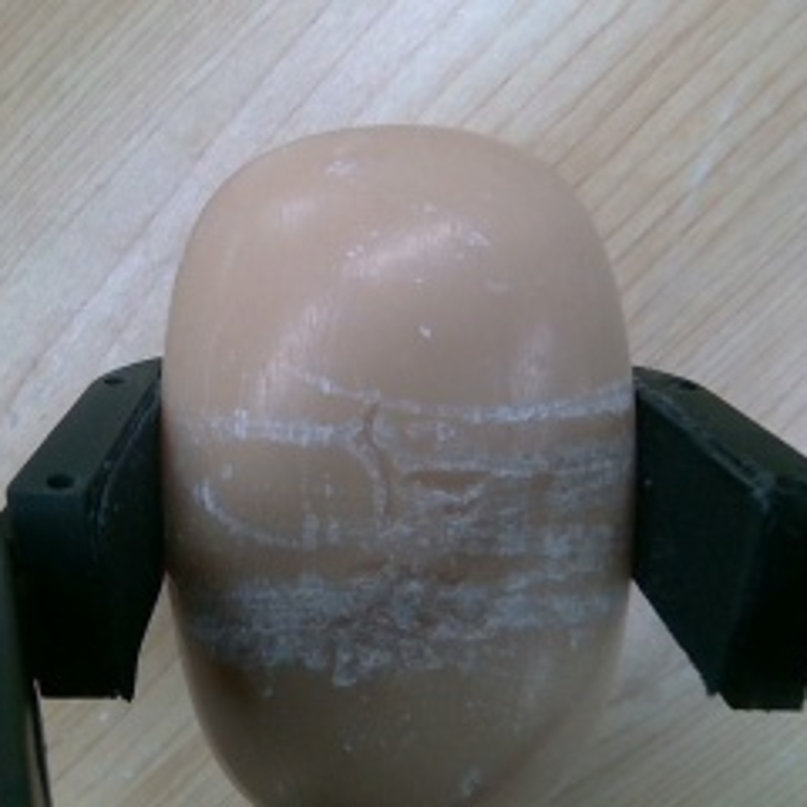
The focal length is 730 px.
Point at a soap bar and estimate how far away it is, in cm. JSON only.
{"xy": [398, 378], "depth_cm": 6.7}
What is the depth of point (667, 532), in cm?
7.6
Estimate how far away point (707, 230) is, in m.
0.128
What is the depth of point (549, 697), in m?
0.075
